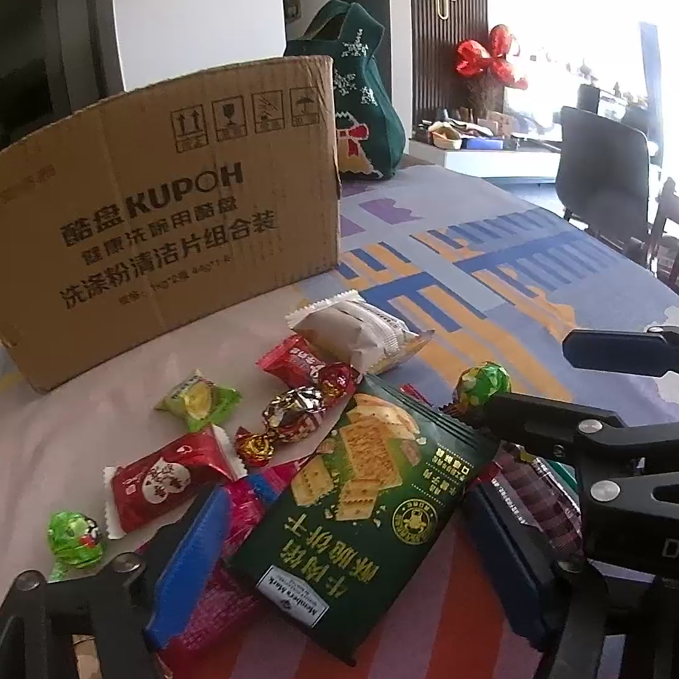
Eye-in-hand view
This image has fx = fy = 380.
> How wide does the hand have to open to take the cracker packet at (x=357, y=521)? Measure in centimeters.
4.5 cm.
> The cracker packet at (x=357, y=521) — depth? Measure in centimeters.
10.5 cm.
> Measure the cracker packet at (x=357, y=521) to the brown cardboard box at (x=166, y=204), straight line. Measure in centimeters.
17.7 cm.
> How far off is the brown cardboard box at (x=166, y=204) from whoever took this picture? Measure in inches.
6.5 in.
